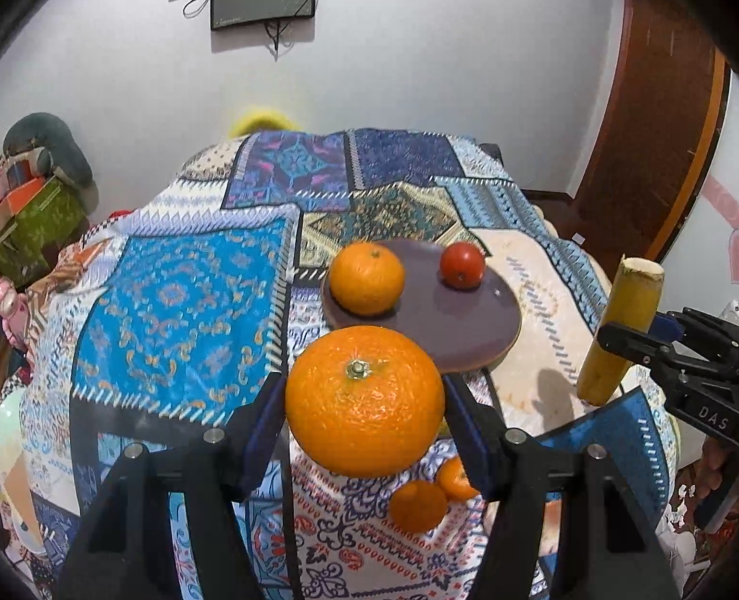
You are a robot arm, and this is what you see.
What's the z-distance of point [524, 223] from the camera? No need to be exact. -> Approx. 45 cm
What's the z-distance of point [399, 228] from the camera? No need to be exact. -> Approx. 39 cm
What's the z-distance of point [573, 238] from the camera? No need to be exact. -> Approx. 152 cm
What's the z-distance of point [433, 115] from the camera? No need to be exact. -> Approx. 120 cm
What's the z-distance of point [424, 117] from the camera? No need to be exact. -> Approx. 120 cm
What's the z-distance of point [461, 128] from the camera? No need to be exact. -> Approx. 128 cm
